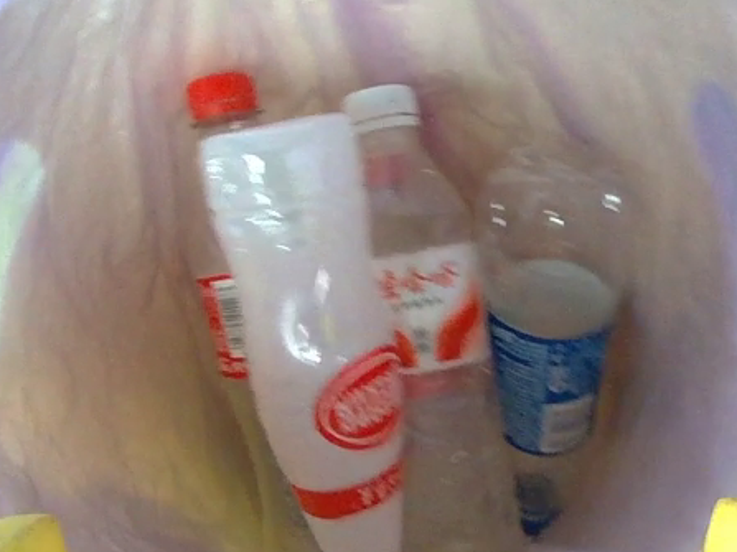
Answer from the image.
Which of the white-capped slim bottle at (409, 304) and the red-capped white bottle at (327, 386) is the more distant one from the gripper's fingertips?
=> The white-capped slim bottle.
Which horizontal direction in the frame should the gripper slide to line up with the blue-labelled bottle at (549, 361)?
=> Right.
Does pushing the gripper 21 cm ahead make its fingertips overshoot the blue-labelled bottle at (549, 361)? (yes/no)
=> Yes.
